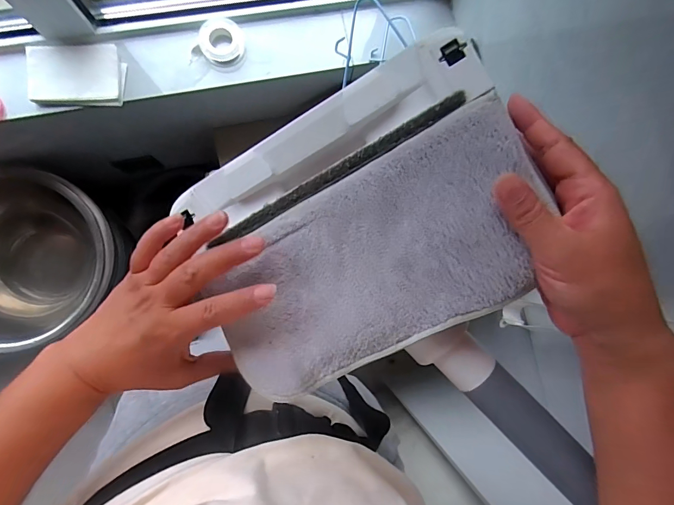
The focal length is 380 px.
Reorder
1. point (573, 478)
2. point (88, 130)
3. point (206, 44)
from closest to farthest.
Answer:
point (573, 478)
point (206, 44)
point (88, 130)

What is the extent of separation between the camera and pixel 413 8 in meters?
0.701

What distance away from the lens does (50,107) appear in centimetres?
62.2

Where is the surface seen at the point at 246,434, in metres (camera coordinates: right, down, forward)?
(-0.066, 0.134, 0.284)

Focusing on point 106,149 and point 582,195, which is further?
point 106,149

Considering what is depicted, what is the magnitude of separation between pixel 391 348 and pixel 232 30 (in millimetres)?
614

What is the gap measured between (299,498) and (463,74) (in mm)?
291

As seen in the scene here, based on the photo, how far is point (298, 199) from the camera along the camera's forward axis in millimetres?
273

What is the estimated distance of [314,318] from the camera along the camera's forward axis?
261 millimetres

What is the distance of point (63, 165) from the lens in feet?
2.675

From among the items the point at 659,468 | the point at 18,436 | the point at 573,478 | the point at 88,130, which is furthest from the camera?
the point at 88,130

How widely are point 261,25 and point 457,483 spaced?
0.868 meters

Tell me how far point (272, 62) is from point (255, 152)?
1.499 ft

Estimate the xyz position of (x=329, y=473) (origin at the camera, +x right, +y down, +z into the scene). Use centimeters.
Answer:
(-0.5, 15.4, 26.6)

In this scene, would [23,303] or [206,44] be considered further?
[23,303]

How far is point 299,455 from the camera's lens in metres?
0.269

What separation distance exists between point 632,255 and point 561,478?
171 millimetres

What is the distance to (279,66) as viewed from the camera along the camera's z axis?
2.187 feet

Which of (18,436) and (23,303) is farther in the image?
(23,303)

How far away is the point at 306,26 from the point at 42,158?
1.951ft

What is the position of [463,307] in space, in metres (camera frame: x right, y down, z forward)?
(0.079, 0.034, 0.238)

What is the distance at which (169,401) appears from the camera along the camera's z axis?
36.5cm

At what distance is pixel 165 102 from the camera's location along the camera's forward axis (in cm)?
84.0
